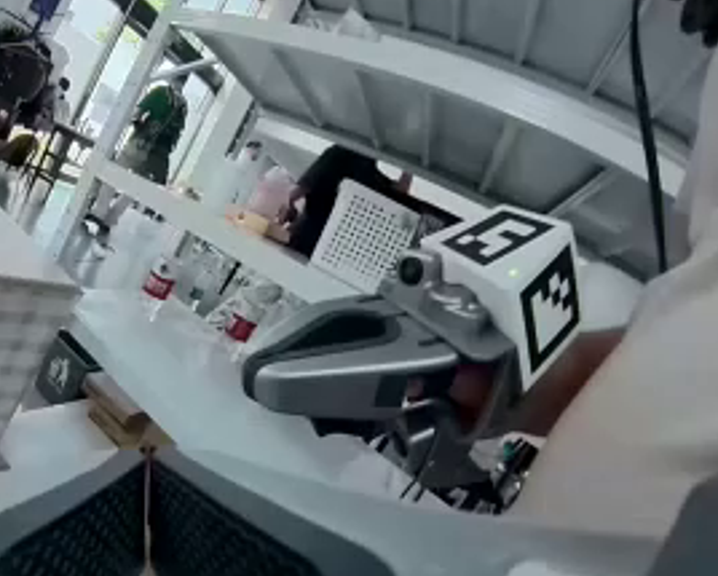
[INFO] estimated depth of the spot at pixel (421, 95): 34.2 in
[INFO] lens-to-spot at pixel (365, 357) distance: 8.0 in
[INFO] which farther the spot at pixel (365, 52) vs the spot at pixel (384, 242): the spot at pixel (384, 242)
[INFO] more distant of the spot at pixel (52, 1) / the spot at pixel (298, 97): the spot at pixel (52, 1)
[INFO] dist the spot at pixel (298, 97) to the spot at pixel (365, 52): 18.0 in
